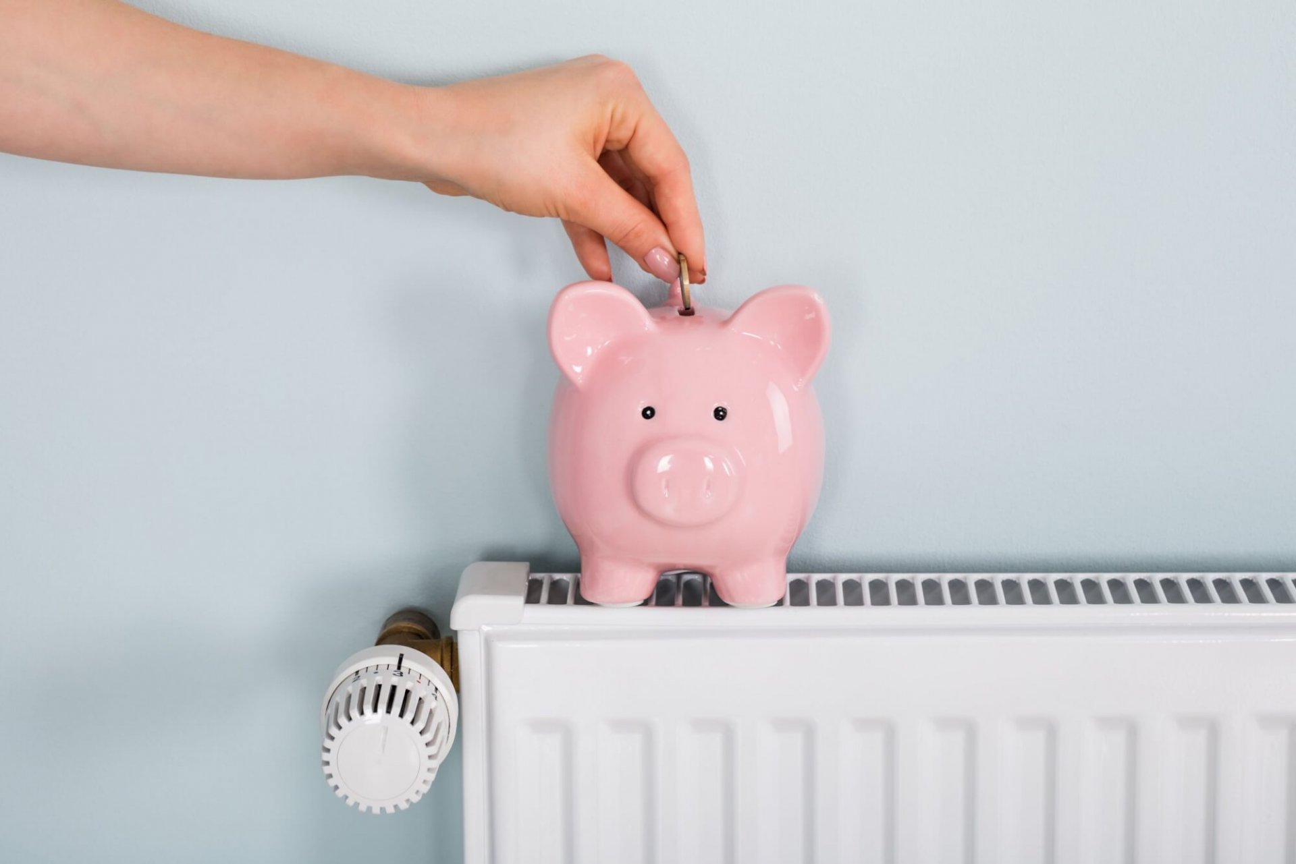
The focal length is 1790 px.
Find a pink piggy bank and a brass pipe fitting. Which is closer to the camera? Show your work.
Pink piggy bank: at (684, 438), depth: about 66.0 cm
Brass pipe fitting: at (421, 639), depth: about 76.4 cm
Comparison: 66.0 < 76.4
Closer to the camera: pink piggy bank
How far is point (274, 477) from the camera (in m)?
0.763
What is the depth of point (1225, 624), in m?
0.724
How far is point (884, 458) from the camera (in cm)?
76.3
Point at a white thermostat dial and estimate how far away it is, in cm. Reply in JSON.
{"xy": [388, 727], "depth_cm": 68.6}
